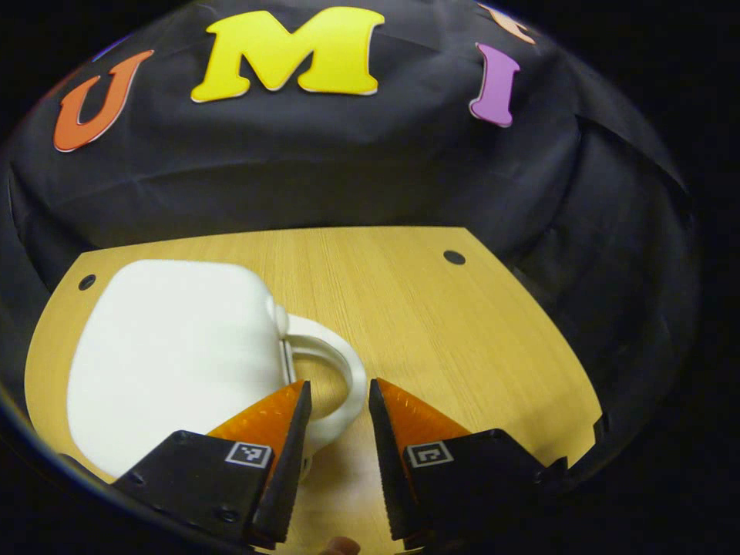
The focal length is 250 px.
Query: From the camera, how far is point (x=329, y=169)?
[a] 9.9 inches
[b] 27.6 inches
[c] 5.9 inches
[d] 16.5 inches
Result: [d] 16.5 inches
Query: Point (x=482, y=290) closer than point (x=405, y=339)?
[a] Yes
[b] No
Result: [b] No
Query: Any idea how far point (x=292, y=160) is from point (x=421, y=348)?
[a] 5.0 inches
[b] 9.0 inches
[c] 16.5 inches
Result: [c] 16.5 inches
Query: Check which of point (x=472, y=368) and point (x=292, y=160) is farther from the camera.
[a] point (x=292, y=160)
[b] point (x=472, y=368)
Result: [a] point (x=292, y=160)
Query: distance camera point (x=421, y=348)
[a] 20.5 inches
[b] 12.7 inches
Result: [b] 12.7 inches
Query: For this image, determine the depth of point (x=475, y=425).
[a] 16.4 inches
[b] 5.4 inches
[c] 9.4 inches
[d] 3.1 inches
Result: [c] 9.4 inches
